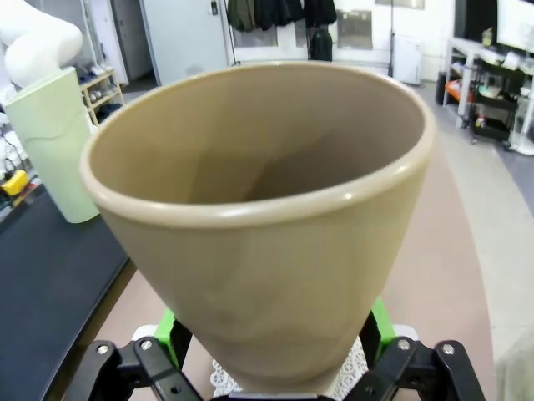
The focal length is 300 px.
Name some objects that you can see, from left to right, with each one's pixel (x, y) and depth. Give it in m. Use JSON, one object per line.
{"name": "yellow tool", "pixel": [18, 180], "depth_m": 0.592}
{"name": "dark hanging jacket", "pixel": [321, 42], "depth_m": 3.111}
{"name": "white lace doily", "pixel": [355, 366], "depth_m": 0.161}
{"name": "white cabinet", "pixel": [407, 59], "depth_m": 2.984}
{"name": "black trash bin", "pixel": [440, 91], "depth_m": 2.561}

